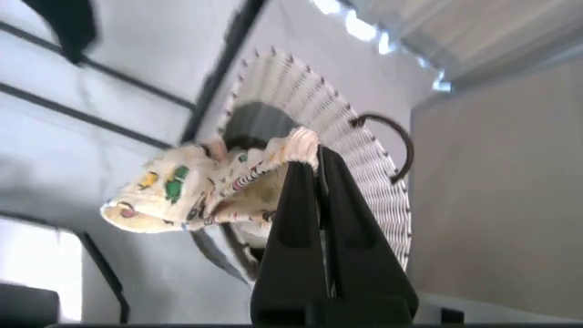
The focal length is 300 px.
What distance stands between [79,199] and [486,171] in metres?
1.221

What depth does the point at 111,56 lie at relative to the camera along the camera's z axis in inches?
31.64

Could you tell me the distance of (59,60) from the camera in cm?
74.7

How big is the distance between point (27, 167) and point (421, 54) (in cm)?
153.4

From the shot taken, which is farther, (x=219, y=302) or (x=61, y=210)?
(x=219, y=302)

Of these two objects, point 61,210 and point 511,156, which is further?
point 511,156

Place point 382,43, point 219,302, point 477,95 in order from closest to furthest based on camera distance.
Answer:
1. point 219,302
2. point 477,95
3. point 382,43

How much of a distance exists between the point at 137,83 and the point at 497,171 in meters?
1.157

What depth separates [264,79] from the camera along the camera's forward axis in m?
0.573

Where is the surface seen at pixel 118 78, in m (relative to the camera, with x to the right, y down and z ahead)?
(-0.464, -0.232, 0.799)

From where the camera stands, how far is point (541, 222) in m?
0.836

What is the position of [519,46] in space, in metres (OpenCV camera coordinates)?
(0.947, -0.485, 1.201)

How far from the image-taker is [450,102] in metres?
1.210

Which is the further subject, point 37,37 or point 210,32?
point 210,32

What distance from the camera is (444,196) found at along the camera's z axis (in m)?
1.100

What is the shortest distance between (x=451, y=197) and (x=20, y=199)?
127.0cm

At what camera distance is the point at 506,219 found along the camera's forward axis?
35.95 inches

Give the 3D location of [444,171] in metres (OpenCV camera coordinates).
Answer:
(0.597, 0.030, 1.130)

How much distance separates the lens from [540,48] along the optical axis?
1175mm

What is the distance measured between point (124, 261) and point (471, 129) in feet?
3.964

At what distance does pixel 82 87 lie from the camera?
757 millimetres

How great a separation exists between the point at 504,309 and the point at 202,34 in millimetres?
1225

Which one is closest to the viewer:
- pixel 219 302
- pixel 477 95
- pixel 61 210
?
pixel 61 210
